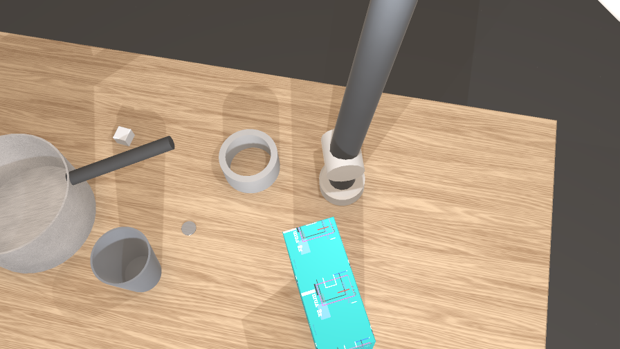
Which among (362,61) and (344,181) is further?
(344,181)

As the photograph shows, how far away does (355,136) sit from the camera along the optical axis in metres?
0.769

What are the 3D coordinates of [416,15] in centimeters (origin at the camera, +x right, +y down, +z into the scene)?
(34.5, -51.5, 186.3)

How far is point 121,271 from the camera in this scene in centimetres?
91.5

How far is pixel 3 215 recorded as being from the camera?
0.975m

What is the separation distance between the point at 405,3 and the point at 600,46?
4.964ft

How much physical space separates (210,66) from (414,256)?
51.8 cm

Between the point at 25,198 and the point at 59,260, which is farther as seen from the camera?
the point at 25,198

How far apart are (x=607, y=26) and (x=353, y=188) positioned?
4.366ft

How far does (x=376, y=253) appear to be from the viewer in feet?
3.039

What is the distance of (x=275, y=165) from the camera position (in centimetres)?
95.0

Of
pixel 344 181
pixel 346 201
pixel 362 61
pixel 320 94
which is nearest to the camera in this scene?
pixel 362 61

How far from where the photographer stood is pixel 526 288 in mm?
893

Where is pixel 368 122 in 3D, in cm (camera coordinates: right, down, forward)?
(7.6, -6.8, 74.5)

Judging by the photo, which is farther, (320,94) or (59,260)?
(320,94)

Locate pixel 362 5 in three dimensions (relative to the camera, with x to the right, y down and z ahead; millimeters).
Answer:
(174, -554, 1888)

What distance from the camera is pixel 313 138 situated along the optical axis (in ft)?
3.331

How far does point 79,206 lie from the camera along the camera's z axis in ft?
2.976

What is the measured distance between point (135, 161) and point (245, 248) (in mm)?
222

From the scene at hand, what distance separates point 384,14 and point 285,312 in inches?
20.24

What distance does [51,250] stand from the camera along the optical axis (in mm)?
889

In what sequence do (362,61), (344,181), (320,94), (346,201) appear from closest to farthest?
1. (362,61)
2. (344,181)
3. (346,201)
4. (320,94)

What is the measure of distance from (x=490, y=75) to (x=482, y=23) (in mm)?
197
